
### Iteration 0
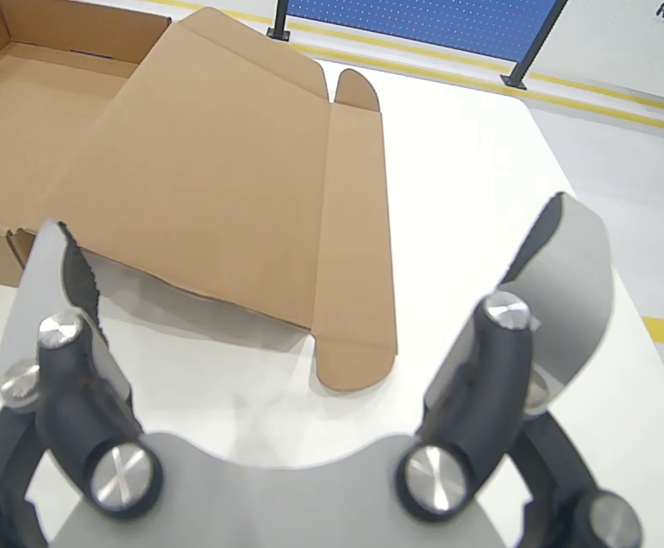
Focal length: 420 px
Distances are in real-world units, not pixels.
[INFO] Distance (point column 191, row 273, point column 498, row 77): 2.7 m

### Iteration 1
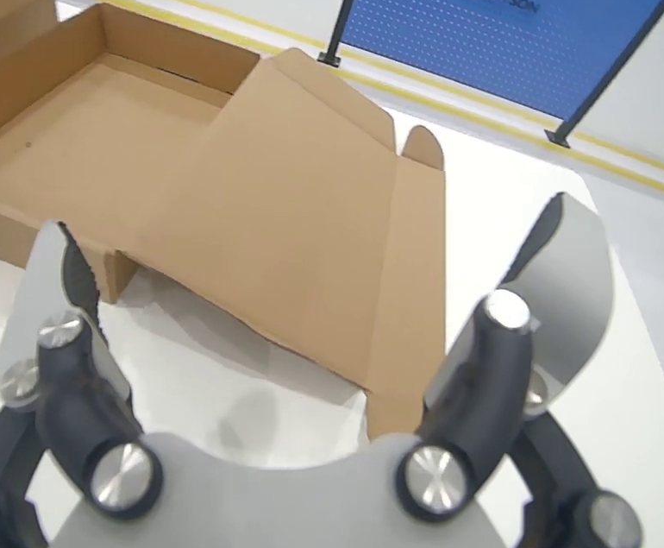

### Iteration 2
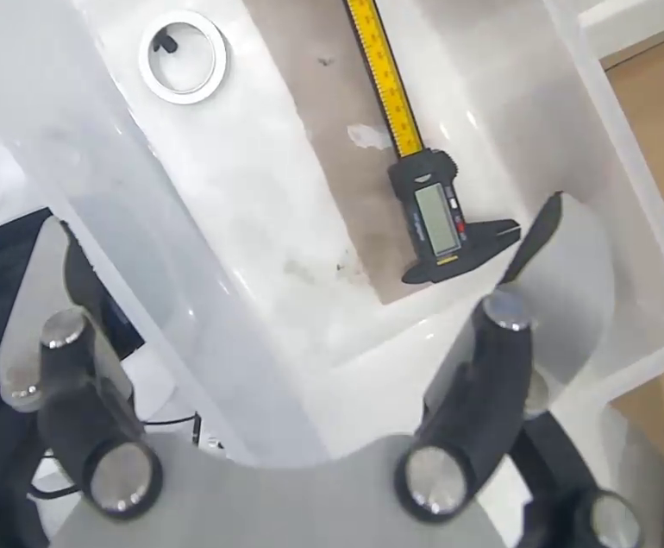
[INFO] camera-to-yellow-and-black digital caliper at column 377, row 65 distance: 0.2 m
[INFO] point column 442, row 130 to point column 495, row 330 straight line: 0.2 m
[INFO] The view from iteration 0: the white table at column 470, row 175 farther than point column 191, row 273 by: 0.2 m
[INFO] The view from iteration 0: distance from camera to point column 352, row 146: 0.4 m

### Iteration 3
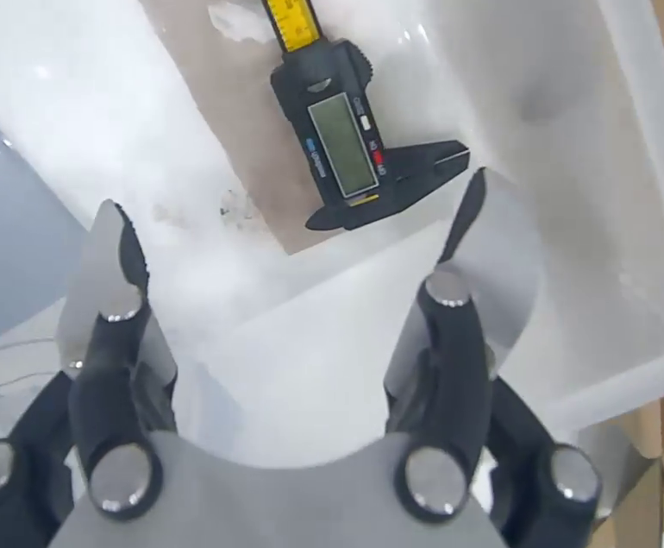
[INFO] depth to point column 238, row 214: 0.2 m

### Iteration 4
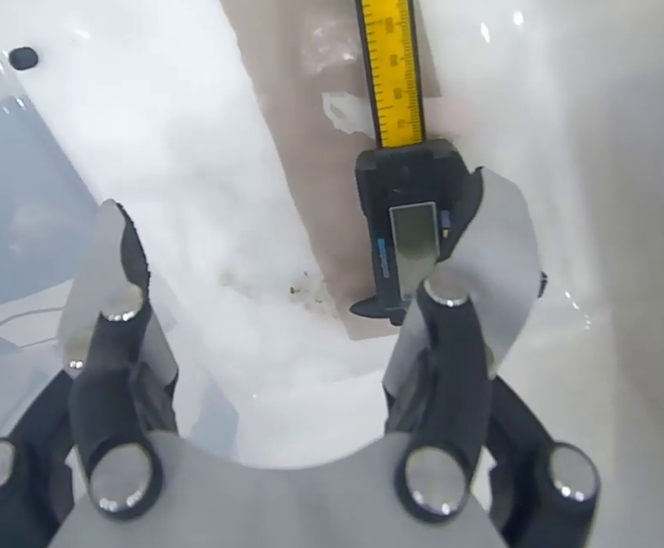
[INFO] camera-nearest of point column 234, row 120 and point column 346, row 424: Point column 234, row 120
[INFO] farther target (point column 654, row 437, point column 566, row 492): Point column 654, row 437
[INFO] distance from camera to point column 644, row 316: 0.2 m

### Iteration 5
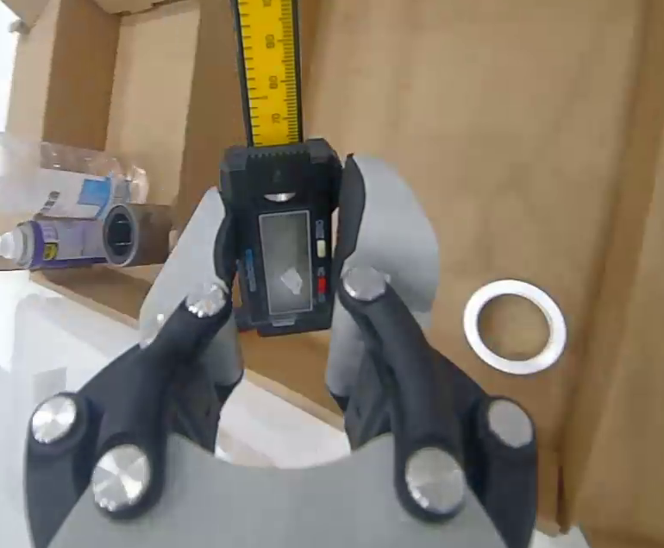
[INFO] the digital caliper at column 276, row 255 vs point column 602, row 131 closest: The digital caliper at column 276, row 255
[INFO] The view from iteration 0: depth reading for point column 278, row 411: 0.3 m
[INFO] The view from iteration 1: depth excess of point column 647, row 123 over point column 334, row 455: 2.1 m
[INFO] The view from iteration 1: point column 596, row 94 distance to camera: 2.3 m
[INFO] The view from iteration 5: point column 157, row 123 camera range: 0.4 m
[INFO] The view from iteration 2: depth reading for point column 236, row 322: 0.3 m
